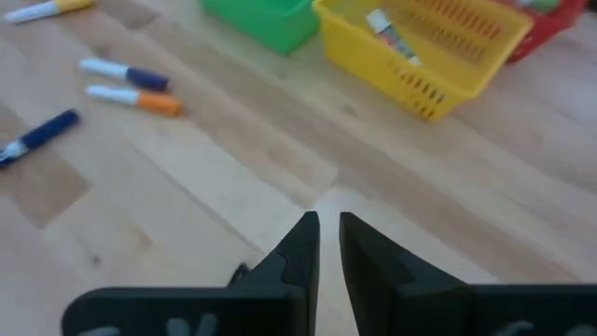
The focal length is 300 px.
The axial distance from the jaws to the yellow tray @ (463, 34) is 8.7in.
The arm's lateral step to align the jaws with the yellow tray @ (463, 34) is 5.8in to the right.
